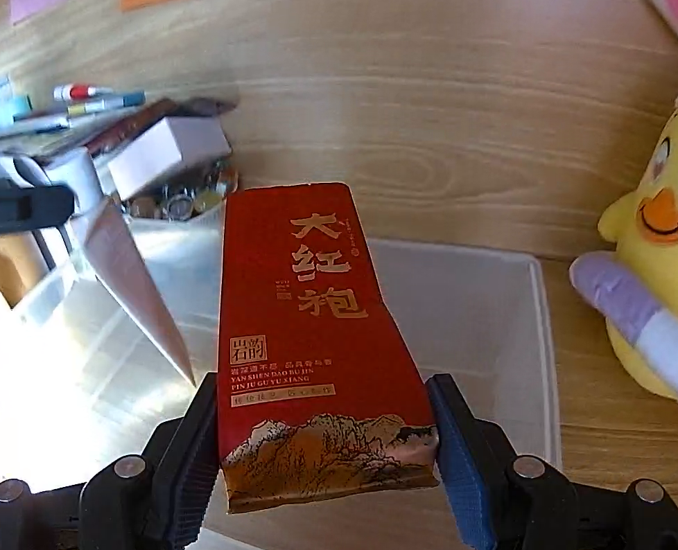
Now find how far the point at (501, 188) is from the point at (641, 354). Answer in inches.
It's about 6.8 in.
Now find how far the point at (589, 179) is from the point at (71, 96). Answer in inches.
It's about 18.1 in.
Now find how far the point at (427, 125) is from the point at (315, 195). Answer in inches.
It's about 5.9 in.
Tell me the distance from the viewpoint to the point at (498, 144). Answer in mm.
Around 279 mm.
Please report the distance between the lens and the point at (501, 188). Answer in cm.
Looks like 29.6 cm.
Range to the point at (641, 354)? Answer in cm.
The point at (641, 354) sits about 15.4 cm away.
